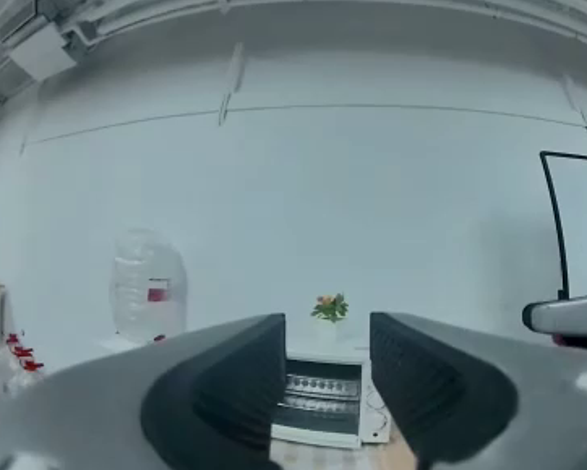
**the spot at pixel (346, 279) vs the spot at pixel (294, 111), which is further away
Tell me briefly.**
The spot at pixel (294, 111), I'd say.

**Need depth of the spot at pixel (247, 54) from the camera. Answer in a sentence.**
Its depth is about 1.38 m.

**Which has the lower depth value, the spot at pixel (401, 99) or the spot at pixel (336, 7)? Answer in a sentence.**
It looks like the spot at pixel (401, 99) is nearer.

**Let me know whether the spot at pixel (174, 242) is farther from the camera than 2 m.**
no

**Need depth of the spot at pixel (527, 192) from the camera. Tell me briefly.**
Approximately 0.92 m.

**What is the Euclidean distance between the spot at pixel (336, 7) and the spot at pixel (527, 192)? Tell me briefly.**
roughly 1.84 m

